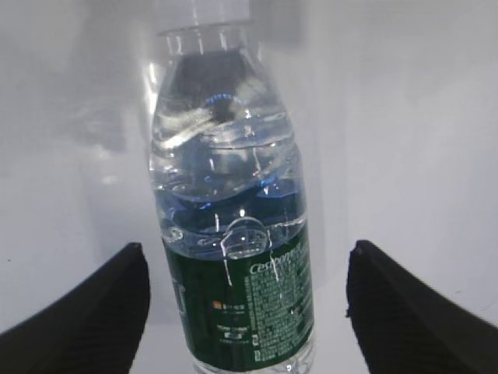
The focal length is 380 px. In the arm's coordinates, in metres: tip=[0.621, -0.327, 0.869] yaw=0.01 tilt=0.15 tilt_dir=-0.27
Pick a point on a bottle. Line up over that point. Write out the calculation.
Bottle: pixel (227, 174)
Spot straight below the gripper: (240, 226)
Gap right in the picture ≈ -0.003 m
Gap up in the picture ≈ 0.017 m
Picture right, in the arm's axes = (cos(yaw), sin(yaw)) = (cos(0.01), sin(0.01)) = (1.000, 0.010)
Picture up, in the arm's axes = (-sin(yaw), cos(yaw)) = (-0.010, 1.000)
Move = gap right × picture right + gap up × picture up = -0.003 × (1.000, 0.010) + 0.017 × (-0.010, 1.000) = (-0.003, 0.017) m
New position = tip + move = (0.621, -0.327) + (-0.003, 0.017) = (0.618, -0.310) m
Length of the move = √((-0.003)² + 0.017²) = 0.017 m
Lined up to begin with (within 0.02 m)? 0.017 < 0.02, so yes
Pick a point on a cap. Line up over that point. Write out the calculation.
Cap: pixel (175, 15)
Spot straight below the gripper: (240, 226)
Gap right in the picture ≈ -0.016 m
Gap up in the picture ≈ 0.063 m
Picture right, in the arm's axes = (cos(yaw), sin(yaw)) = (cos(0.01), sin(0.01)) = (1.000, 0.010)
Picture up, in the arm's axes = (-sin(yaw), cos(yaw)) = (-0.010, 1.000)
Move = gap right × picture right + gap up × picture up = -0.016 × (1.000, 0.010) + 0.063 × (-0.010, 1.000) = (-0.017, 0.063) m
New position = tip + move = (0.621, -0.327) + (-0.017, 0.063) = (0.604, -0.264) m
Length of the move = √((-0.017)² + 0.063²) = 0.065 m
Lined up to begin with (within 0.02 m)? 0.065 ≥ 0.02, so no
